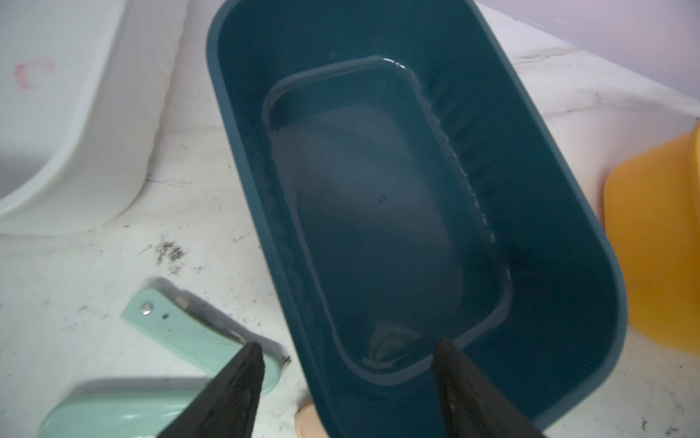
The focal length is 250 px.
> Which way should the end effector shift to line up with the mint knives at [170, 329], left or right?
left
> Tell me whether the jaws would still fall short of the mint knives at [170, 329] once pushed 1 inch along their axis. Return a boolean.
true
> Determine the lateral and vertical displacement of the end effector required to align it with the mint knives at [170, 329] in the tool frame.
left 0.103 m, down 0.032 m
